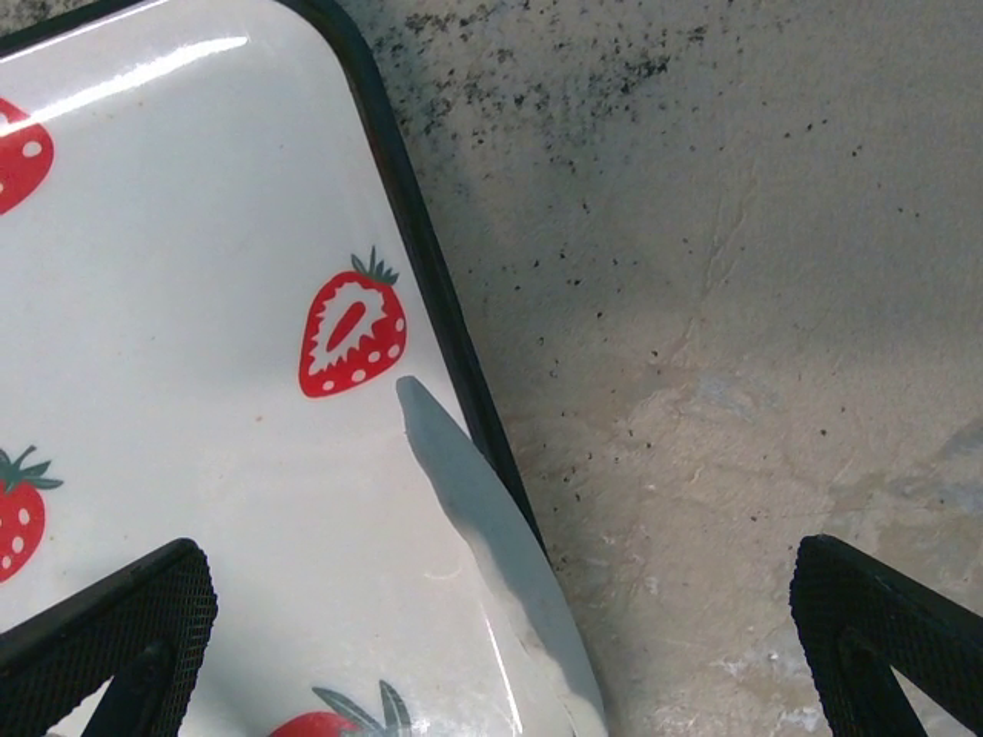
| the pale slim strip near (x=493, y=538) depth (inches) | 4.8 |
